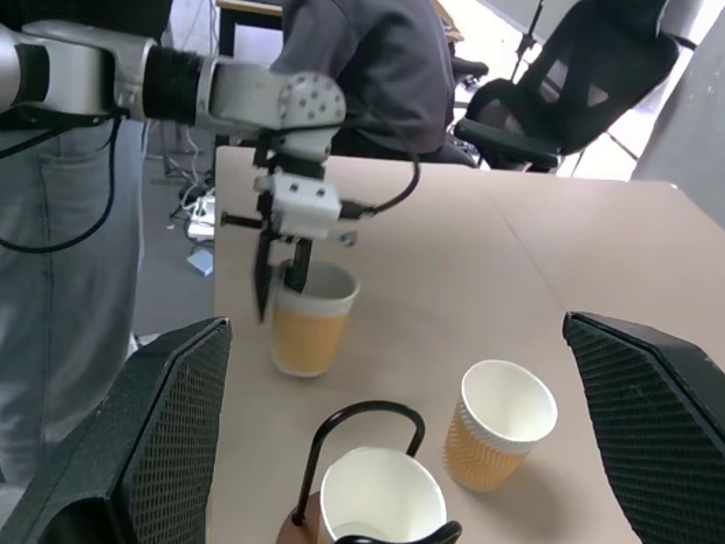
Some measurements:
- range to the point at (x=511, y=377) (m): 0.417
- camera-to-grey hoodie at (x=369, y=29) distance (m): 1.022
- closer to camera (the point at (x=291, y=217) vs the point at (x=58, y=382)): point at (x=291, y=217)
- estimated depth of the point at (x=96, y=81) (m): 0.378
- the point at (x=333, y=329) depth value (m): 0.449
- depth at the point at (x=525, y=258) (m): 0.712
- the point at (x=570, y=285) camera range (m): 0.682
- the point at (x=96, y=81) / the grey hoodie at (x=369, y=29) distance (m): 0.752
